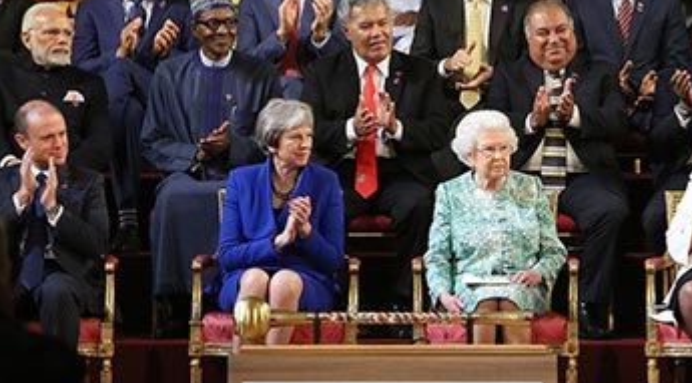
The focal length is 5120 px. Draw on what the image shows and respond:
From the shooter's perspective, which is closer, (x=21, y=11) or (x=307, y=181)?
(x=307, y=181)

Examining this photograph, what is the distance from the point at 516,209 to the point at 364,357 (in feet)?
8.45

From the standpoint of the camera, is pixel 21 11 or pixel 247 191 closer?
pixel 247 191

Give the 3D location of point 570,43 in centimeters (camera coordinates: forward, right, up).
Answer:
(1933, 85, 56)

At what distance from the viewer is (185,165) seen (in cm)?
1908

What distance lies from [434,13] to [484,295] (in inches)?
125

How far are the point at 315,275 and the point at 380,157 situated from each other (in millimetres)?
1883

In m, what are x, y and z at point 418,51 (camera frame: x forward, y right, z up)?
(20.51, 0.29, 0.56)

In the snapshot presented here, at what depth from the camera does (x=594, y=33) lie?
20.6 m

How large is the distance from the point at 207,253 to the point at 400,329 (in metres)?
0.88

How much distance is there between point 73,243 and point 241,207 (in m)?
0.59

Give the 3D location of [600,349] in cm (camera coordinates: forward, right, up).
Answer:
(1837, 91, -57)

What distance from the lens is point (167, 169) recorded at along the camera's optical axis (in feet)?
62.8

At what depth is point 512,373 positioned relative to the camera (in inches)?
607

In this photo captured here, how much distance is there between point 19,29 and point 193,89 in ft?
6.06

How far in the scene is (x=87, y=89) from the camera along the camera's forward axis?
1961 cm

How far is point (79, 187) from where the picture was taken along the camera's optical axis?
1801 cm

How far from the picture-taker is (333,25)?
20.5m

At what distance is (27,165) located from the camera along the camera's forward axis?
1780cm

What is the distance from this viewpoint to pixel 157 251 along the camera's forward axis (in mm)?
18581

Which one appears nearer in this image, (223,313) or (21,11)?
(223,313)
